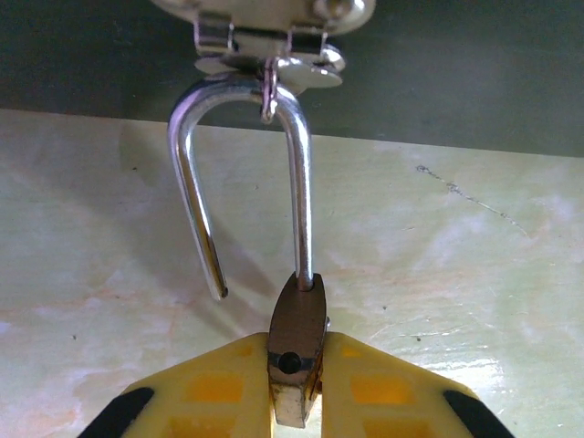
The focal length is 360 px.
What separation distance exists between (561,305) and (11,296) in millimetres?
177

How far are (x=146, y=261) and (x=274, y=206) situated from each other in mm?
44

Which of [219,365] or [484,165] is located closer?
[219,365]

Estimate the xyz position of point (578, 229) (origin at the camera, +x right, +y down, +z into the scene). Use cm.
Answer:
(9.3, 0.4, 11.6)

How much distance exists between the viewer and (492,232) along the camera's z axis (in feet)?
0.378

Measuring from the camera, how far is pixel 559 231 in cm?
11.6

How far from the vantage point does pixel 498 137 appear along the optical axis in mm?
106

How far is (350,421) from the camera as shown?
56 millimetres

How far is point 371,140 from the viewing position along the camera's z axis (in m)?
0.114

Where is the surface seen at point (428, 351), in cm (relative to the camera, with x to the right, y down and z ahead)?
(4.4, 4.3, 11.6)

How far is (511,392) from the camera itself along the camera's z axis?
11.7cm

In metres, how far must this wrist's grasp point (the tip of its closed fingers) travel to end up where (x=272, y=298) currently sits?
0.021

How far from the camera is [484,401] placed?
0.116 meters

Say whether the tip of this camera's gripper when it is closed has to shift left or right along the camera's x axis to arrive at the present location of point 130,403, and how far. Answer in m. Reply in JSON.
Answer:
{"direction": "left", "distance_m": 0.028}

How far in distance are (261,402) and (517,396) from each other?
0.327 ft

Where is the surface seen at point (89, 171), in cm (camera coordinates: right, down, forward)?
(-6.3, -1.5, 11.1)

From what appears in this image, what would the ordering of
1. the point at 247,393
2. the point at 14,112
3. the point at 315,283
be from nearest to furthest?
the point at 247,393 < the point at 315,283 < the point at 14,112

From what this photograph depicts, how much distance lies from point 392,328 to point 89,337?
0.317 ft

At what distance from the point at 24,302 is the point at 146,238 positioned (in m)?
0.044

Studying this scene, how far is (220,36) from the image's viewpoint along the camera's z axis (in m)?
0.050

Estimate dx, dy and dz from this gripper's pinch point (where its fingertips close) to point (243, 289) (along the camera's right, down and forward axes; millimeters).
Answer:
(-17, -7, 18)

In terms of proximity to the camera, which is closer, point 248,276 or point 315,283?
point 315,283

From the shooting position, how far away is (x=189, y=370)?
0.071 meters

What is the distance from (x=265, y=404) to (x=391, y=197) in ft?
0.242

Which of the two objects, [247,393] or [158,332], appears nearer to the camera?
[247,393]

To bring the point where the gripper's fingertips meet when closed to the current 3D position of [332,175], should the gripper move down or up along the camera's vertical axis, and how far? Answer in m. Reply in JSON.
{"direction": "up", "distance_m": 0.043}

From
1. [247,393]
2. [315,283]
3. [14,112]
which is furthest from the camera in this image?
[14,112]
